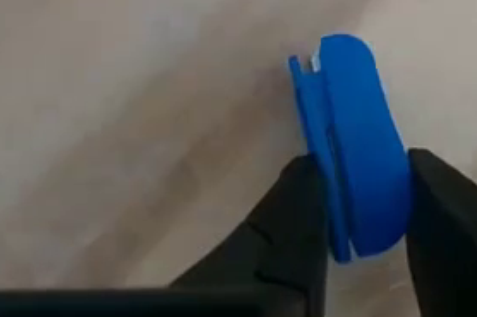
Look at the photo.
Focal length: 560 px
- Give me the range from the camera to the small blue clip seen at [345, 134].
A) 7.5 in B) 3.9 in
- B
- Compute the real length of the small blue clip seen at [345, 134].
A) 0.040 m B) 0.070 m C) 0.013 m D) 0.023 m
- A
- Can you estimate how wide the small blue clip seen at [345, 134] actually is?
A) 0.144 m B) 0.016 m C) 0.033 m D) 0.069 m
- B
